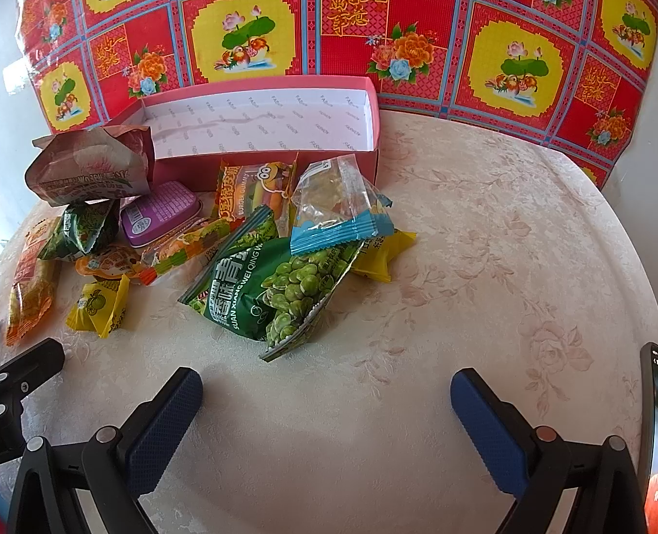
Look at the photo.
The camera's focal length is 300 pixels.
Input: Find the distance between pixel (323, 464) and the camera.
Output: 3.6 in.
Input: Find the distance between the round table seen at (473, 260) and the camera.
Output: 6.0 in.
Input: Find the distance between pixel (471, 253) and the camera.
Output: 6.2 in.
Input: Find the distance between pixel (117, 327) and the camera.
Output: 4.8 in.
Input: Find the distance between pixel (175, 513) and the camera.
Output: 2.9 in.
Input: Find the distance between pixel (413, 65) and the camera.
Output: 9.9 in.
